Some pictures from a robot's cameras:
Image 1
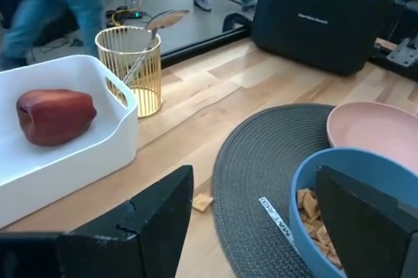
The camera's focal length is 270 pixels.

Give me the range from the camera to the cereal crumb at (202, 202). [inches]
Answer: 11.7 inches
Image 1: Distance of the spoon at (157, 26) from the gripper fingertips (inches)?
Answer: 9.9 inches
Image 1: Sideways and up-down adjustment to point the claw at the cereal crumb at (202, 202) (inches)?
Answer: left: 1.6 inches; down: 4.7 inches
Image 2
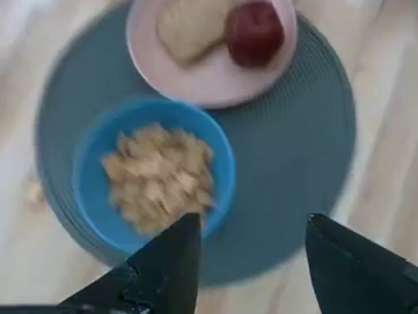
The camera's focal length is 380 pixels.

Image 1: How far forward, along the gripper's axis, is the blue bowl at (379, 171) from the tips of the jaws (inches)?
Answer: 6.2 inches
